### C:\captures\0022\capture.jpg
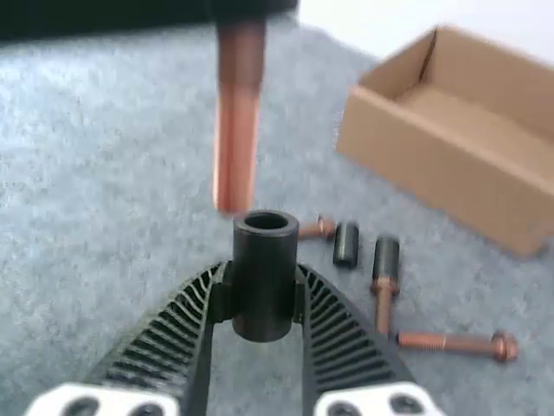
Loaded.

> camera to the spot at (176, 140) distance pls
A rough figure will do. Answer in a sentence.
The distance between the lens and the spot at (176, 140) is 366mm.
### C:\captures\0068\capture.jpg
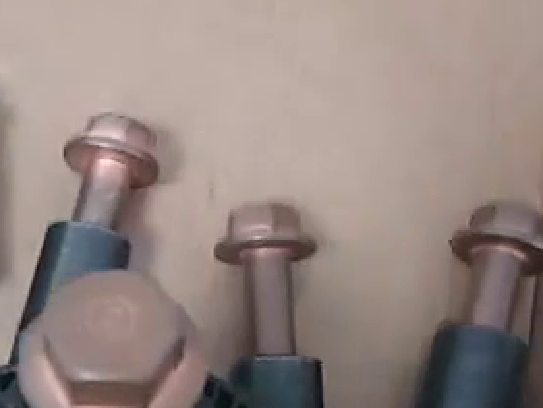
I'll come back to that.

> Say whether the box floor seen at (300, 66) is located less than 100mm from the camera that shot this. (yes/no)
no
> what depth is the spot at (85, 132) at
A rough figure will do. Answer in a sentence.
The distance between the lens and the spot at (85, 132) is 174mm.
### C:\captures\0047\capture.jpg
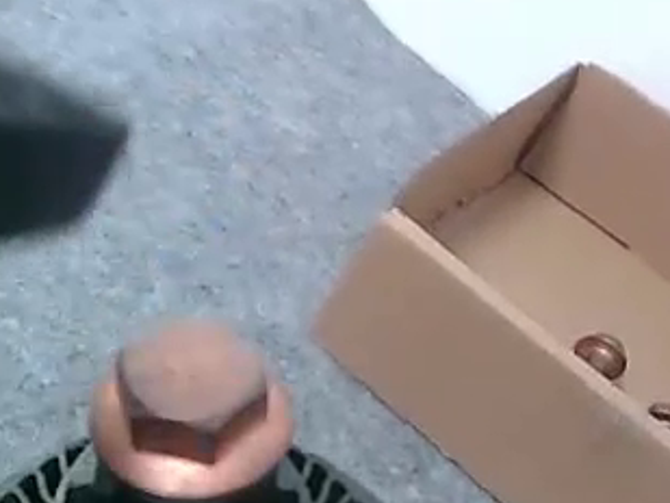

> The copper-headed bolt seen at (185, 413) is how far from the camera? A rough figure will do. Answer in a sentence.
Along the camera's viewing axis, the copper-headed bolt seen at (185, 413) is 105mm out.
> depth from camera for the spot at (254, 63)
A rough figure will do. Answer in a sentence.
The spot at (254, 63) lies at roughly 466mm from the camera.
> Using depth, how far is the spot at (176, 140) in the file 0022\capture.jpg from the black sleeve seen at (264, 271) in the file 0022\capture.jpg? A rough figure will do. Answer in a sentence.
The distance from the spot at (176, 140) in the file 0022\capture.jpg to the black sleeve seen at (264, 271) in the file 0022\capture.jpg is 278mm.
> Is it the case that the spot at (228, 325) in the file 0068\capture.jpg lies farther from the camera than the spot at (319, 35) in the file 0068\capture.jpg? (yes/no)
no
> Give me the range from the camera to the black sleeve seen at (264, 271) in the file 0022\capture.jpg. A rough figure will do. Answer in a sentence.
As far as I can tell, the black sleeve seen at (264, 271) in the file 0022\capture.jpg is 119mm from the camera.
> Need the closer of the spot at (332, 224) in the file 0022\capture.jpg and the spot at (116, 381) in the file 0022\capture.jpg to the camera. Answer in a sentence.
Between the spot at (332, 224) in the file 0022\capture.jpg and the spot at (116, 381) in the file 0022\capture.jpg, the one that comes first in depth is the spot at (116, 381) in the file 0022\capture.jpg.
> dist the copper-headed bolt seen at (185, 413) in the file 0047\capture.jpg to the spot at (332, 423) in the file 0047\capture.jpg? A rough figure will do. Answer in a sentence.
In the real scene, the copper-headed bolt seen at (185, 413) in the file 0047\capture.jpg and the spot at (332, 423) in the file 0047\capture.jpg are separated by 241mm, point to point.
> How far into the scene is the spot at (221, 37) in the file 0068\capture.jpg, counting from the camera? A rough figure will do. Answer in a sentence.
The depth of the spot at (221, 37) in the file 0068\capture.jpg is 207mm.
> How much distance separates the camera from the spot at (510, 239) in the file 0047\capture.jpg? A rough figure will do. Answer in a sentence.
Measured from the camera, the spot at (510, 239) in the file 0047\capture.jpg is 451mm away.
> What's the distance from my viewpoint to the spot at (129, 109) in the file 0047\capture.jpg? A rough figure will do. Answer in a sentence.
The camera's distance to the spot at (129, 109) in the file 0047\capture.jpg comes out to 409mm.
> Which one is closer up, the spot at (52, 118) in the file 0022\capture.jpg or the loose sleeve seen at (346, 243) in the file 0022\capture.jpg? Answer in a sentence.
Of the loose sleeve seen at (346, 243) in the file 0022\capture.jpg and the spot at (52, 118) in the file 0022\capture.jpg, the one nearer the lens is the loose sleeve seen at (346, 243) in the file 0022\capture.jpg.
